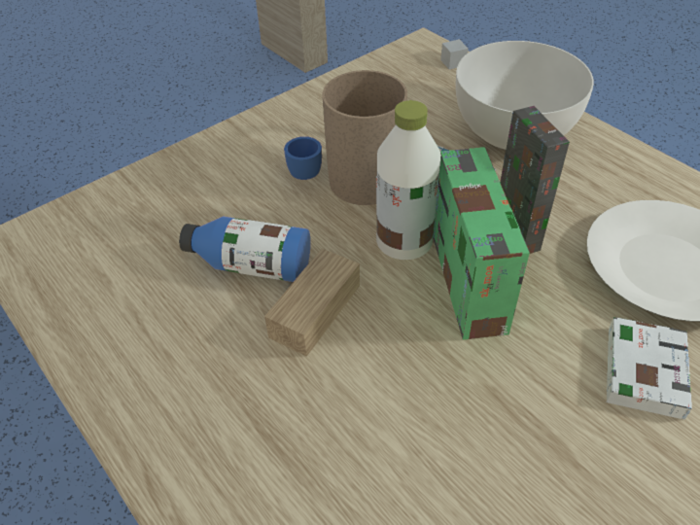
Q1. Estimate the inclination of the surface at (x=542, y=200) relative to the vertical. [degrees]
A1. 0°.

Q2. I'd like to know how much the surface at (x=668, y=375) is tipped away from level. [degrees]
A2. 0°.

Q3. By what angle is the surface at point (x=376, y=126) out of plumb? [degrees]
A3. 0°.

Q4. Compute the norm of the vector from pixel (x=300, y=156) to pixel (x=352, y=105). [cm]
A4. 9.7 centimeters.

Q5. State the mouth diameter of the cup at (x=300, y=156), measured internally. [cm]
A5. 3.7 centimeters.

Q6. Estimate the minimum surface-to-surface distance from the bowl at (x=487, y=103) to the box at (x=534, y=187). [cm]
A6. 7.1 centimeters.

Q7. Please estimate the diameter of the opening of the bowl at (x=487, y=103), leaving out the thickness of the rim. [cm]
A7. 15.7 centimeters.

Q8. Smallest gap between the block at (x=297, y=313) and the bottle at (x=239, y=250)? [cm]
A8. 0.6 centimeters.

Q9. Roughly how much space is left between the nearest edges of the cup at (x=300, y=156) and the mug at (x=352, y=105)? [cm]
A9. 1.0 centimeters.

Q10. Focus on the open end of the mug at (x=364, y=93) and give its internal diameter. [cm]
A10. 8.6 centimeters.

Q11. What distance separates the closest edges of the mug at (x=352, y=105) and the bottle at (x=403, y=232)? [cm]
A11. 3.2 centimeters.

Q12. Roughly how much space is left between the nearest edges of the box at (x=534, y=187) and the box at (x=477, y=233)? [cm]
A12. 3.0 centimeters.

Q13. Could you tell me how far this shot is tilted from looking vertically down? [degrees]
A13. 43°.

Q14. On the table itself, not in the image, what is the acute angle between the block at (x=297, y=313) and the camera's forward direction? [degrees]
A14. 32°.

